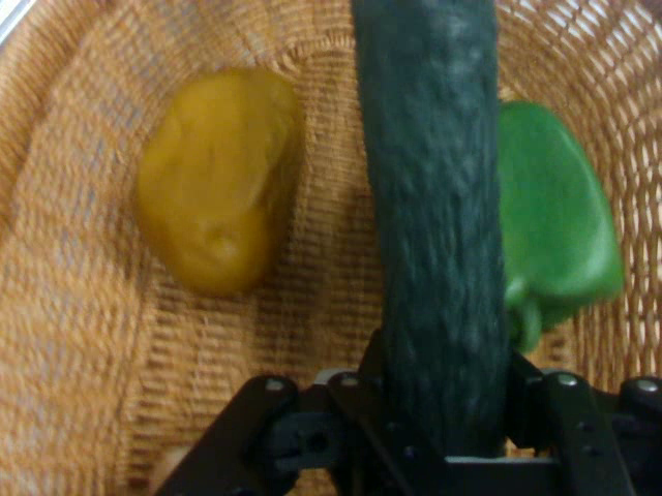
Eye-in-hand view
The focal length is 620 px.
what is distance of point <485, 292> to the camera
around 14.2 centimeters
what is distance of the yellow-brown potato at <222, 177> to the camera
around 21.1 centimeters
what is distance of point <531, 27> to the camera
around 25.9 centimeters
what is distance of point <455, 414> to the camera
around 14.3 centimeters
what is distance of point <65, 61> to the camera
around 23.1 centimeters
